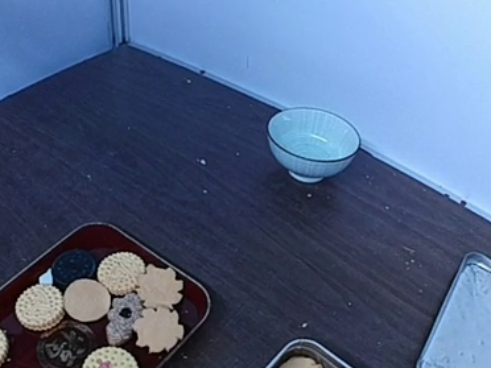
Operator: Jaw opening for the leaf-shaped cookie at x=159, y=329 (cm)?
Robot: 3.7
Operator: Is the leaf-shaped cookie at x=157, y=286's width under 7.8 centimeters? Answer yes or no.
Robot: Yes.
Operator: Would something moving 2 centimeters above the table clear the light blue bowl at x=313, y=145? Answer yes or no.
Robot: No.
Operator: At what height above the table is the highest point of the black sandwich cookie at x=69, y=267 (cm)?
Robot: 1.6
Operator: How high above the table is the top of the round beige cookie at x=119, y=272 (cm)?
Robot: 1.5
